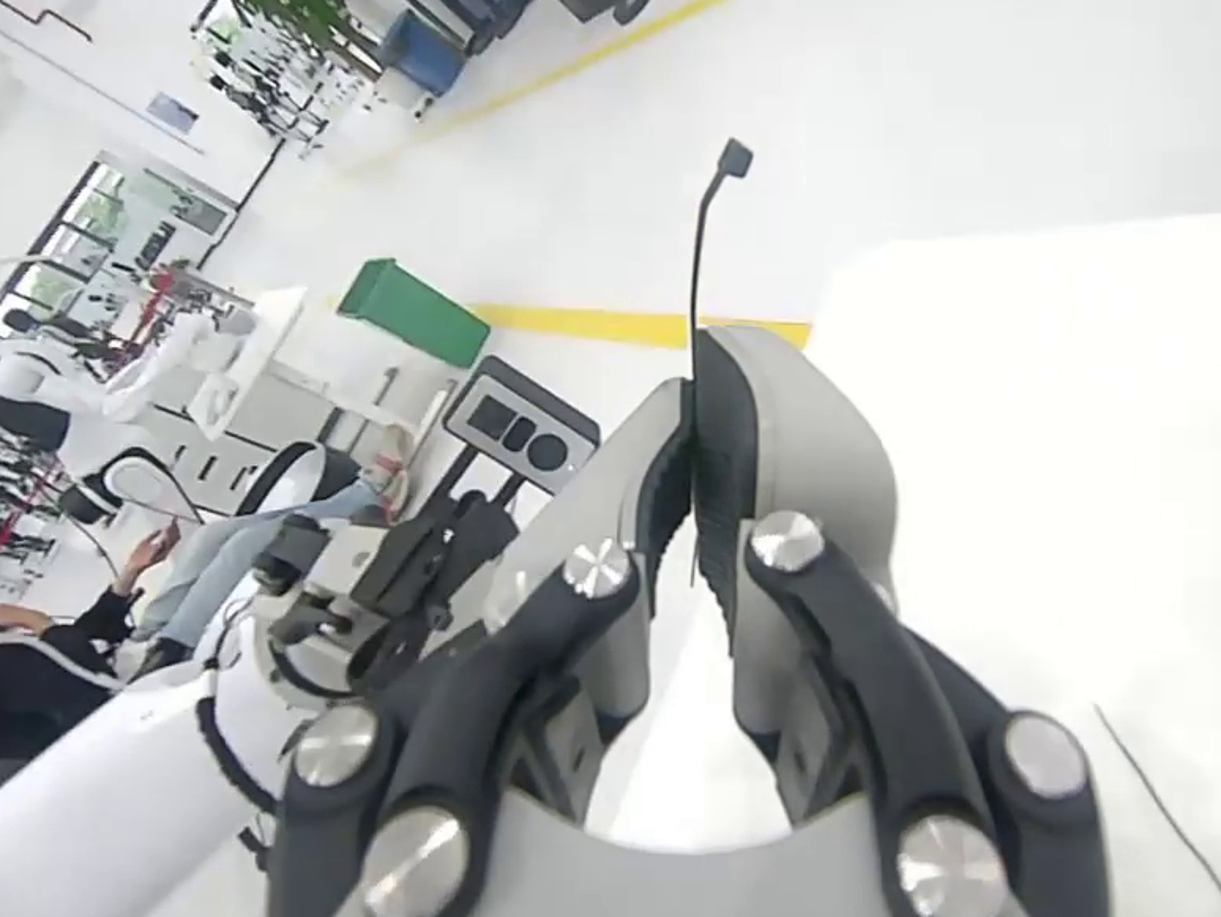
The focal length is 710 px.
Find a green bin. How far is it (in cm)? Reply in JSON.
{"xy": [387, 295], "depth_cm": 242.9}
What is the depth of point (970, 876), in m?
0.06
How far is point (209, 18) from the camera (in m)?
5.45
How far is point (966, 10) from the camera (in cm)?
176.7
